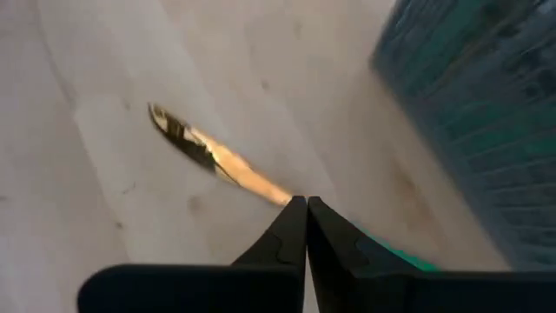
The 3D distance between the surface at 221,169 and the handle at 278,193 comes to 0.04 m.
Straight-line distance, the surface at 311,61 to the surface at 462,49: 0.10 m.
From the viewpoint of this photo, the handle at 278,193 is 0.19 m away.
